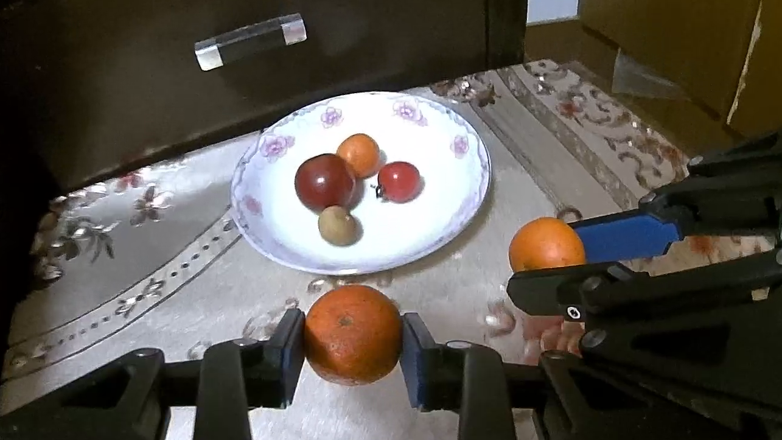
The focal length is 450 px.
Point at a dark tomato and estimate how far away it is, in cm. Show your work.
Location: (324, 179)
Edge pixels: (294, 187), (355, 177)
Size in the image = √((355 - 294)² + (187 - 177)²) = 62 px
Actual size ≈ 4.1 cm
Distance from the camera = focal length × actual size / size in the image = 450 × 4.1 / 62 = 29.8 cm
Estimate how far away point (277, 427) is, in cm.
22.2
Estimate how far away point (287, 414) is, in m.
0.227
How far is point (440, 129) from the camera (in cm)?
33.9
